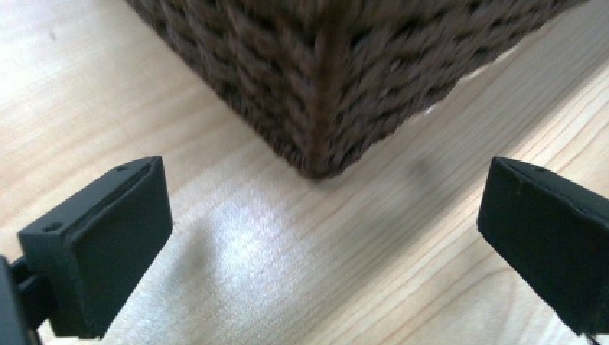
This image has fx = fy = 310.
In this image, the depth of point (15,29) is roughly 154 millimetres.
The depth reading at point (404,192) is 123 millimetres.
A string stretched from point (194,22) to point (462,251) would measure 124 millimetres.
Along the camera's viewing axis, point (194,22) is 106 millimetres out.
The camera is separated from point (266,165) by 126 millimetres.
